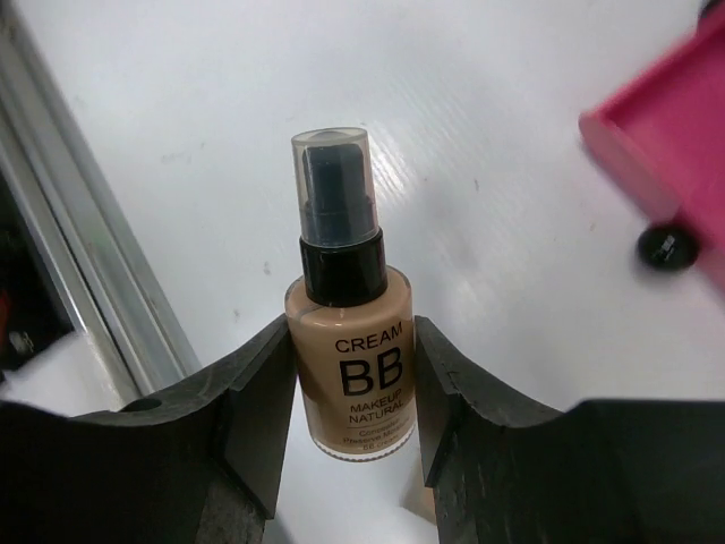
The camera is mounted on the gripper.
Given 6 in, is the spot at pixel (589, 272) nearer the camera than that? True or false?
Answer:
false
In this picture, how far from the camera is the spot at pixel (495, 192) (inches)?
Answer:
11.6 in
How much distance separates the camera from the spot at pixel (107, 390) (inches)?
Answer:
13.5 in
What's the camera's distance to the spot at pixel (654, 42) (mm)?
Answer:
282 mm
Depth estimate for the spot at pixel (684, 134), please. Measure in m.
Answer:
0.266 m
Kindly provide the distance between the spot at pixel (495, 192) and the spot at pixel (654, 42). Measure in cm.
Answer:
13.8 cm
